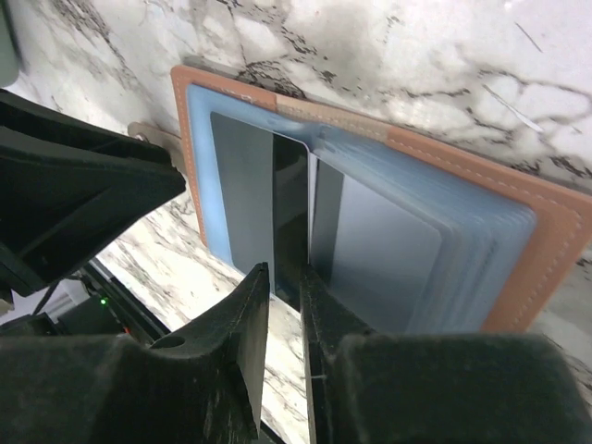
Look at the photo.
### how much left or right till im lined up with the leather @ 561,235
2.9 inches to the right.

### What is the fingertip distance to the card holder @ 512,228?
3.4 inches.

